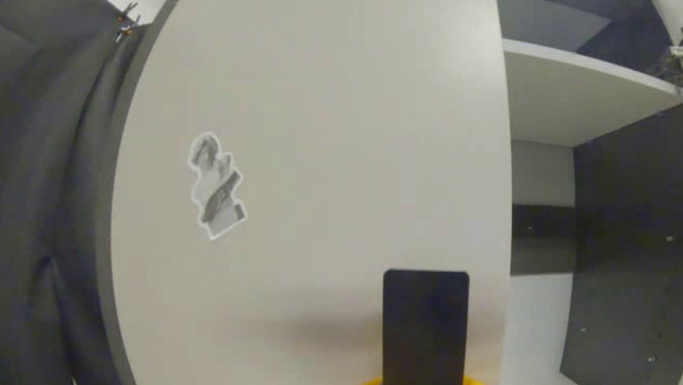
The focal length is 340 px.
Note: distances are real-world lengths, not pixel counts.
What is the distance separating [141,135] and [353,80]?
6.60 inches

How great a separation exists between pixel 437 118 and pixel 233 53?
0.528 feet

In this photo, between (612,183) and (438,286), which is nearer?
(438,286)

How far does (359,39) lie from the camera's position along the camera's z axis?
214mm

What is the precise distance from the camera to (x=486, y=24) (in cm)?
20.2

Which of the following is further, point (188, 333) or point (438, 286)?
point (188, 333)

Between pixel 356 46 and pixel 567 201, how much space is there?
0.501m

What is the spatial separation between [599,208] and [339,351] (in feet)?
1.570

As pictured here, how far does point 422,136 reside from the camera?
0.193 m

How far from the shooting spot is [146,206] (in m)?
0.218

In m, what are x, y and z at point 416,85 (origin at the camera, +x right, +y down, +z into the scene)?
(0.044, -0.078, 0.200)

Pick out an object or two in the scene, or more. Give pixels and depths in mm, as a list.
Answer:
- shelf (574, 90): 290 mm

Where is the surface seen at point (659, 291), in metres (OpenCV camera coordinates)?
(0.378, 0.131, 0.256)

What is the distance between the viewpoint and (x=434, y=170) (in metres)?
0.189

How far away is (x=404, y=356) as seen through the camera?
0.125 metres

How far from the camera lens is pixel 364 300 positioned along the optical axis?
18.2 centimetres

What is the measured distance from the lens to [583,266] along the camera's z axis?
0.452 metres
